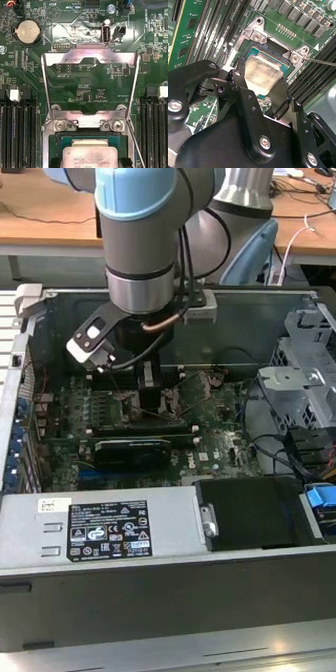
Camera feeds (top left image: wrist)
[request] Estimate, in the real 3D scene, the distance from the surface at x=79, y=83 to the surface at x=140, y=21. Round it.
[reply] 3 in.
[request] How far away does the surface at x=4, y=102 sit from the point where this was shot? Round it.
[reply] 6 in.
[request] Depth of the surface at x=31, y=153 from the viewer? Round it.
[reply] 7 in.
